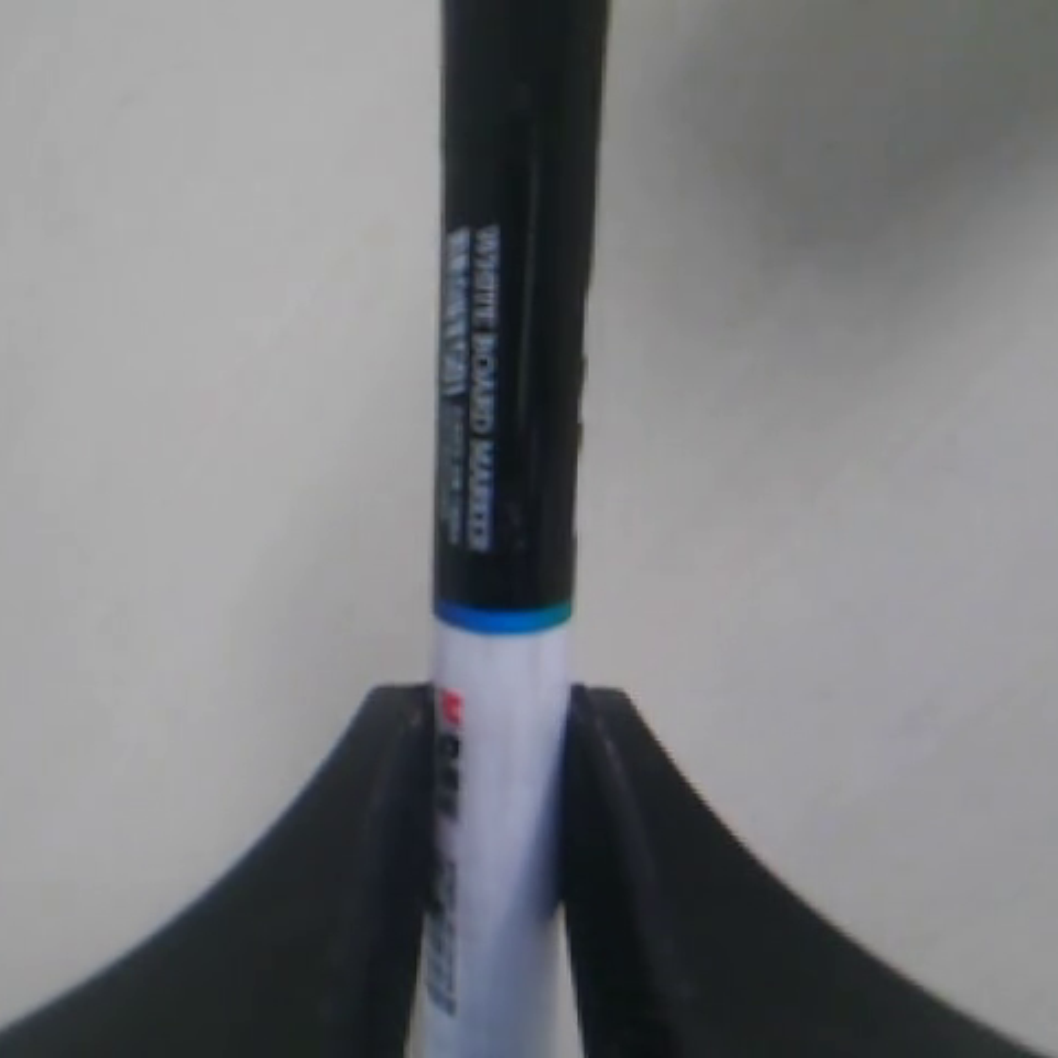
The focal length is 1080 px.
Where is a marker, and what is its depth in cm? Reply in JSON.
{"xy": [523, 60], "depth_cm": 8.6}
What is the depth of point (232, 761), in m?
0.204
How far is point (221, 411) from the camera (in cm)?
20.3
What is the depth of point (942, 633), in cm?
13.3
